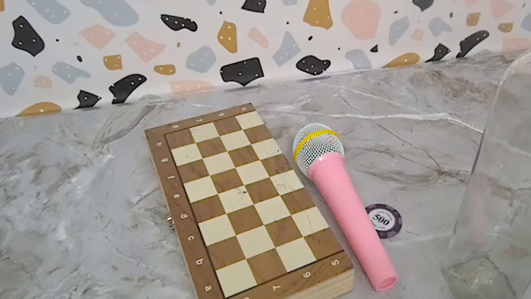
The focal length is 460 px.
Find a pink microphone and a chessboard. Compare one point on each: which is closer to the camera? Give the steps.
Pink microphone: pixel (318, 145), depth ≈ 44.0 cm
Chessboard: pixel (268, 261), depth ≈ 36.5 cm
Compare the depths: 36.5 < 44.0
Answer: chessboard
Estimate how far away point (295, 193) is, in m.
0.416
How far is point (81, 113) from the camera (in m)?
0.546
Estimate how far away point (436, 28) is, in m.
0.655
